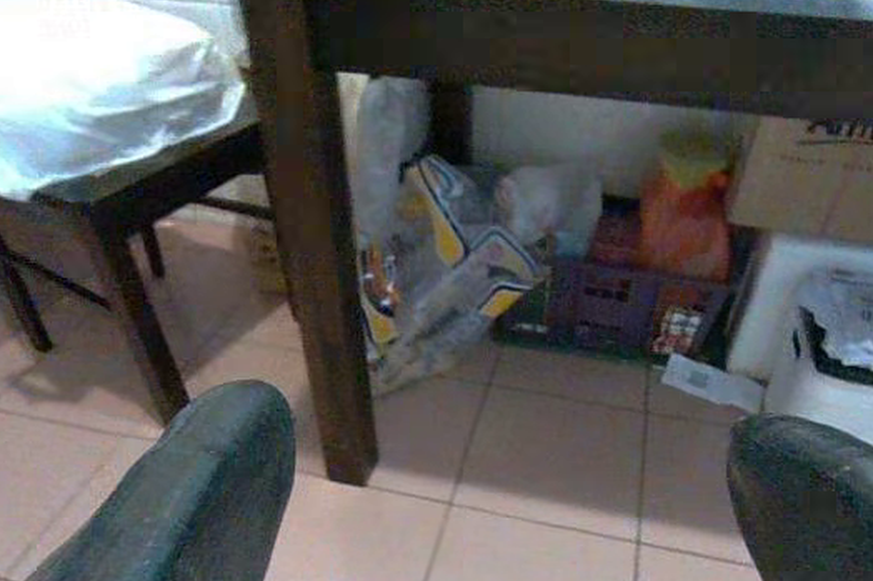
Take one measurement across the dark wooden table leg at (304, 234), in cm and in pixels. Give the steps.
Actual span ~ 8.1 cm
Endpoints: (278, 238), (351, 229)
Span in the image = sqrt((351 - 278)**2 + (238 - 229)**2) = 74 px
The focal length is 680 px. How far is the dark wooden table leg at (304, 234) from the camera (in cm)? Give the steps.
Depth = focal length * actual span / span in the image = 680 * 8.1 / 74 = 74.4 cm
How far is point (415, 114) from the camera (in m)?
1.14
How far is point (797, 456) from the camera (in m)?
0.09
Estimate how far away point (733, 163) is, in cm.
105.8
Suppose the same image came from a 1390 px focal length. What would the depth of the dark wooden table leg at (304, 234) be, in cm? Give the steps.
Depth = focal length * actual span / span in the image = 1390 * 8.1 / 74 = 152.1 cm
